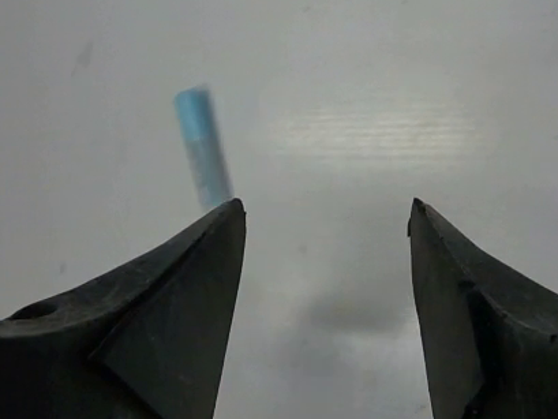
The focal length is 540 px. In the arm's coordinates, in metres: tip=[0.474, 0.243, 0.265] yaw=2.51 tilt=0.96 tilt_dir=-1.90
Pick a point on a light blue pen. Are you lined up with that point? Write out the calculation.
Light blue pen: at (194, 109)
Where the gripper would land if it went straight down: (479, 184)
Gap right in the image ~ -0.236 m
Gap up in the image ~ 0.060 m
Image right, in the arm's axes = (cos(yaw), sin(yaw)) = (cos(2.51), sin(2.51)) = (-0.807, 0.590)
Image up, in the arm's axes = (-sin(yaw), cos(yaw)) = (-0.590, -0.807)
Move = gap right * image right + gap up * image up = -0.236 * (-0.807, 0.590) + 0.060 * (-0.590, -0.807) = (0.155, -0.188) m
Target = tip + move = (0.474, 0.243) + (0.155, -0.188) = (0.629, 0.055) m
Length of the move = sqrt(0.155**2 + (-0.188)**2) = 0.244 m
Lined up (within 0.02 m)? 0.244 >= 0.02, so no
